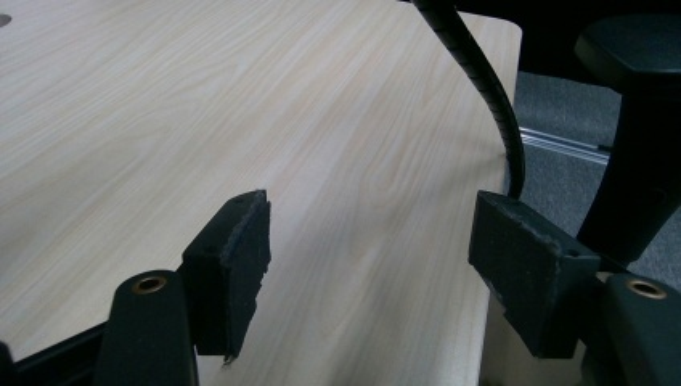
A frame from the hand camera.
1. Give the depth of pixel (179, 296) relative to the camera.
~62 mm
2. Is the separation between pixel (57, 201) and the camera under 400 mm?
Yep
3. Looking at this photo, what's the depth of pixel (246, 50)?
~328 mm
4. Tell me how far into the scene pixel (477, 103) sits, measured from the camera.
~281 mm
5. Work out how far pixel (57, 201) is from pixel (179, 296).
~198 mm
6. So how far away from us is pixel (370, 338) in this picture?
~155 mm
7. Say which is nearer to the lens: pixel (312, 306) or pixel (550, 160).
Pixel (312, 306)
